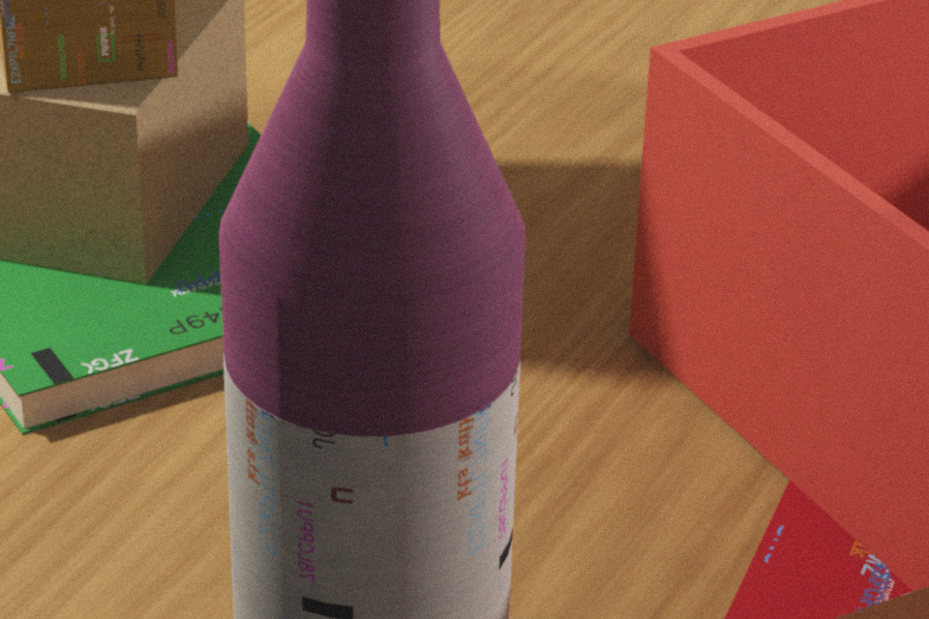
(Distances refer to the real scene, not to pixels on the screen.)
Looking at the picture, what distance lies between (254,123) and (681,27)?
0.721 feet

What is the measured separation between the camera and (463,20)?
3.611 feet

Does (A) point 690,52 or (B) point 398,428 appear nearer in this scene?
(B) point 398,428

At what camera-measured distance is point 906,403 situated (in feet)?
2.394

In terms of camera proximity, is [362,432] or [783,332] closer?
[362,432]

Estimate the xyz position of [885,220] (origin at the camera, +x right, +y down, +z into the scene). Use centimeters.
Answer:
(12.9, -2.7, 71.5)

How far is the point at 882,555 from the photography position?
0.763m

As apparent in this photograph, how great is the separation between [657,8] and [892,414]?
0.422 m

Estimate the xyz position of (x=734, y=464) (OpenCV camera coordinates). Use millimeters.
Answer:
(94, 54, 811)

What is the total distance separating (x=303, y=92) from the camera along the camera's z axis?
0.545 metres

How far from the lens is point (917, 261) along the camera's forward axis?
706 mm

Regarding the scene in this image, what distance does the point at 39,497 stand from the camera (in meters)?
0.786

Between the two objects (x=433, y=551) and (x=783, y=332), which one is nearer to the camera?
(x=433, y=551)

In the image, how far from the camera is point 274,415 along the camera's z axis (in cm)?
57.2

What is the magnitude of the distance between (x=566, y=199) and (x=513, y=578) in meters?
0.247

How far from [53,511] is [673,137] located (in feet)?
0.813

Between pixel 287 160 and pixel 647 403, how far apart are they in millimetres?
319

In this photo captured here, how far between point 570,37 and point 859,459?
38.1 centimetres

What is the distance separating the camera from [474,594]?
60.8 cm

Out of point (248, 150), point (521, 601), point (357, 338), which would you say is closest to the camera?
point (357, 338)

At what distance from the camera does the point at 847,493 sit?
30.39 inches

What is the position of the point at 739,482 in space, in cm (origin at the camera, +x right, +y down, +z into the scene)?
(9.5, 6.0, 80.3)

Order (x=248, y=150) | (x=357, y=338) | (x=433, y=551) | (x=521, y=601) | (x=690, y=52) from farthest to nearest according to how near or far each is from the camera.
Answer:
(x=248, y=150)
(x=690, y=52)
(x=521, y=601)
(x=433, y=551)
(x=357, y=338)
